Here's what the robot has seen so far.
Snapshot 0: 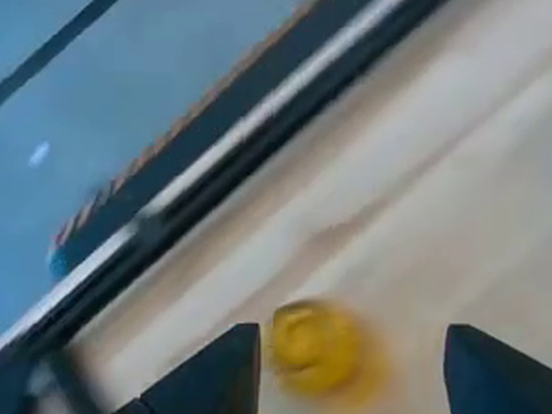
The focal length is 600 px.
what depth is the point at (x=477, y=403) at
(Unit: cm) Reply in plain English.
The point at (x=477, y=403) appears at a camera distance of 8.6 cm.

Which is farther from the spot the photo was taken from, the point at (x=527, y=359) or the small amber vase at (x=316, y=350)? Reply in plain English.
Of the point at (x=527, y=359) and the small amber vase at (x=316, y=350), the more distant from the viewpoint is the small amber vase at (x=316, y=350).

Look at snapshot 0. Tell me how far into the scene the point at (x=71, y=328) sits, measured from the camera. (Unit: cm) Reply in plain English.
Looking through the camera, the point at (x=71, y=328) is about 47.0 cm away.

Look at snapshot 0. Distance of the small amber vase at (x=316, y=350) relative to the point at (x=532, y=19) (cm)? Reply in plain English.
Taking depth into account, the point at (x=532, y=19) and the small amber vase at (x=316, y=350) are 30.6 cm apart.

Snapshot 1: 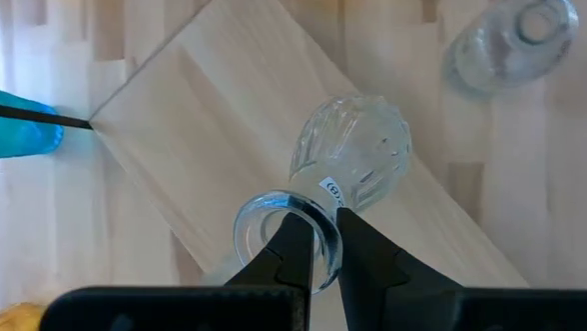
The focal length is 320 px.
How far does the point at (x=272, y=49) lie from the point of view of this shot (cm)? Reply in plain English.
Relative to the camera, the point at (x=272, y=49) sits at a depth of 26.8 cm.

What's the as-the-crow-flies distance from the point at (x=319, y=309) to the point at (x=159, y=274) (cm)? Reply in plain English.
From the point at (x=319, y=309) to the point at (x=159, y=274) it is 17.5 cm.

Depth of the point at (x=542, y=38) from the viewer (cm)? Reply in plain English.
From where the picture was taken, the point at (x=542, y=38) is about 19.0 cm away.

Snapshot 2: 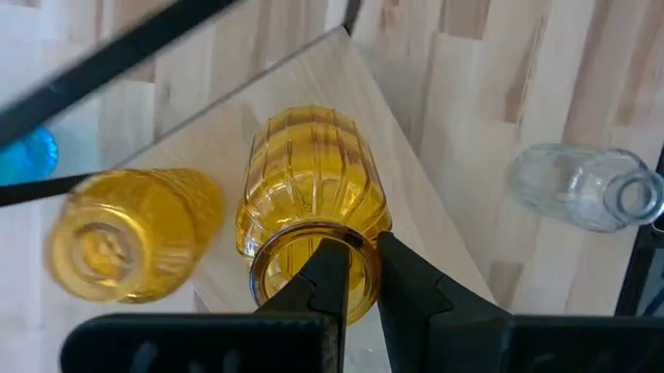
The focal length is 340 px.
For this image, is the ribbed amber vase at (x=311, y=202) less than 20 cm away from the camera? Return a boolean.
true

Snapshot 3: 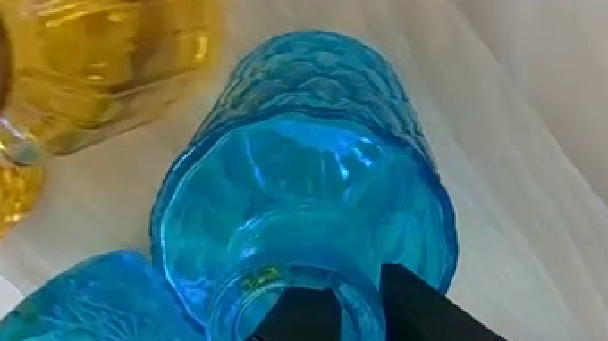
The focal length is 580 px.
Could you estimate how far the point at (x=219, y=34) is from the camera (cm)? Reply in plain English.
The estimated depth of the point at (x=219, y=34) from the camera is 19.4 cm.

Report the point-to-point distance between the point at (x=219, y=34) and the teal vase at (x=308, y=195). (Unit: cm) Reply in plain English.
The point at (x=219, y=34) and the teal vase at (x=308, y=195) sit about 10.4 cm from each other.

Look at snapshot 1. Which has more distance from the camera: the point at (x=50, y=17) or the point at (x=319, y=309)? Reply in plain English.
Comparing the point at (x=319, y=309) with the point at (x=50, y=17), the object at greater depth is the point at (x=50, y=17).

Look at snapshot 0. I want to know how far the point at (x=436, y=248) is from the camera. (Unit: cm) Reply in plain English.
Along the camera's viewing axis, the point at (x=436, y=248) is 40.9 cm out.

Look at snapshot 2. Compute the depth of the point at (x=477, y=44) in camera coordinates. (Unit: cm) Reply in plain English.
Measured from the camera, the point at (x=477, y=44) is 28.1 cm away.

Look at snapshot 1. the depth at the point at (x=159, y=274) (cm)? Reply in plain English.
The depth of the point at (x=159, y=274) is 33.4 cm.

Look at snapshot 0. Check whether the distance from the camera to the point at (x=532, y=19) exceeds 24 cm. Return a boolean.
true

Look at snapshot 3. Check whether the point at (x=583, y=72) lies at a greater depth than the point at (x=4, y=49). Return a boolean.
true

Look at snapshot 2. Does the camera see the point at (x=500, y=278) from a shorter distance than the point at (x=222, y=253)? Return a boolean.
false

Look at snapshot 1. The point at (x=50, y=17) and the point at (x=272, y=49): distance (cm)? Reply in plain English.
Taking depth into account, the point at (x=50, y=17) and the point at (x=272, y=49) are 26.7 cm apart.

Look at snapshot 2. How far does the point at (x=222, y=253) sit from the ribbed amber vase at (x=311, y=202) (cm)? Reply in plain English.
A straight line from the ribbed amber vase at (x=311, y=202) to the point at (x=222, y=253) would be 17.7 cm long.

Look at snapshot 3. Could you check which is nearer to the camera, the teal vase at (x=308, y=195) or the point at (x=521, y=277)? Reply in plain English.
Weighing the teal vase at (x=308, y=195) against the point at (x=521, y=277) for camera distance, the nearer is the teal vase at (x=308, y=195).

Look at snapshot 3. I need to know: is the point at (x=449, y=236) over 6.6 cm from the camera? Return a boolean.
true

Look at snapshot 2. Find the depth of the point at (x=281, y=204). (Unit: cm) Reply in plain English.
The range from the camera to the point at (x=281, y=204) is 10.3 cm.

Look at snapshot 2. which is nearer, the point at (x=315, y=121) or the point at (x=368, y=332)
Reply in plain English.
Out of the point at (x=315, y=121) and the point at (x=368, y=332), closest to the camera is the point at (x=315, y=121).

